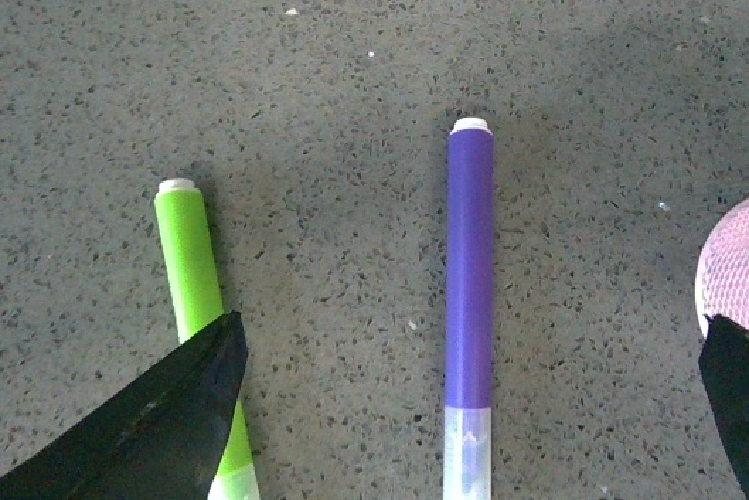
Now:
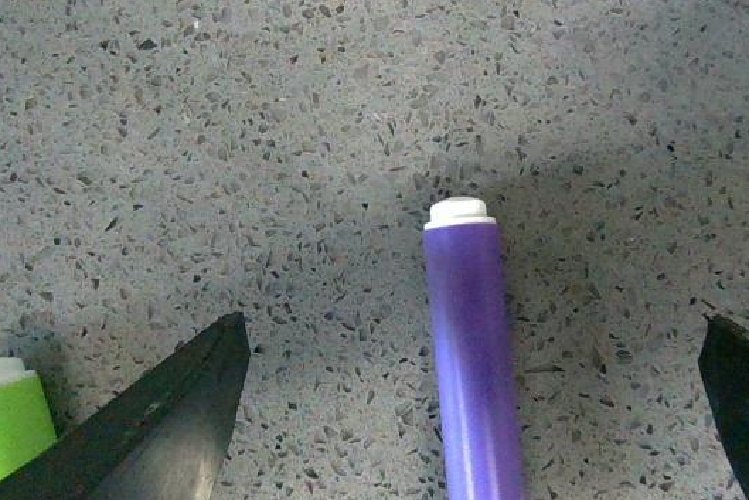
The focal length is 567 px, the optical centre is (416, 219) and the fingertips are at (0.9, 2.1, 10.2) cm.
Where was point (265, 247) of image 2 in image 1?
[350, 138]
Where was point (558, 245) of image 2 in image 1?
[528, 159]
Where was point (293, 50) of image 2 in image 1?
[381, 26]
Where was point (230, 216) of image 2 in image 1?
[330, 117]
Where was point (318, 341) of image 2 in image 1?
[376, 197]
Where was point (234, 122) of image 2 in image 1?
[339, 63]
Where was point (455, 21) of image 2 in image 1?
[480, 23]
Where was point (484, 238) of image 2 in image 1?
[485, 141]
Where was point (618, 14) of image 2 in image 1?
[578, 31]
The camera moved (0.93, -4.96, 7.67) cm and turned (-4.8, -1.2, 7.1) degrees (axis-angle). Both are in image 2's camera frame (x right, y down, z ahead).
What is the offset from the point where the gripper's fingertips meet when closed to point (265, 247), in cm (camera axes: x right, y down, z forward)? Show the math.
In image 1: (350, 138)
Lens distortion: small
Without the rotation = (350, 138) rotated by (4.8, 1.2, -7.1) degrees = (349, 97)
Disparity in y = 97 - 247 = -150 px
Pixels from centre = 97 - 219 = -122 px
Depth = (focal length * move down - pixels from centre * move ahead) / disparity = (567 * (-4.96) - (-122) * 7.67) / (-150) = (-2812.32 - (-935.74)) / (-150) = -1876.58 / (-150) = 12.5 cm
Right of the camera = (x - centre x) * depth / focal length = (265 - 416) * 12.5 / 567 = -3.3 cm
Down from the camera = (y - centre y) * depth / focal length = (247 - 219) * 12.5 / 567 = 0.6 cm
From the fingertips = (right, down, depth) - fingertips = (-3.3, 0.6, 12.5) - (0.9, 2.1, 10.2) = (-4.2, -1.5, 2.3) cm
Is that point where the fingertips would close? no
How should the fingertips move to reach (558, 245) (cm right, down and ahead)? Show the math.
In image 1: (528, 159)
Lens distortion: small
Without the rotation = (528, 159) rotated by (4.8, 1.2, -7.1) degrees = (531, 96)
Disparity in y = 96 - 245 = -149 px
Pixels from centre = 96 - 219 = -123 px
Depth = (focal length * move down - pixels from centre * move ahead) / disparity = (567 * (-4.96) - (-123) * 7.67) / (-149) = (-2812.32 - (-943.41)) / (-149) = -1868.91 / (-149) = 12.5 cm
Right of the camera = (x - centre x) * depth / focal length = (558 - 416) * 12.5 / 567 = 3.1 cm
Down from the camera = (y - centre y) * depth / focal length = (245 - 219) * 12.5 / 567 = 0.6 cm
From the fingertips = (right, down, depth) - fingertips = (3.1, 0.6, 12.5) - (0.9, 2.1, 10.2) = (2.2, -1.5, 2.3) cm
Is that point where the fingertips would close? no
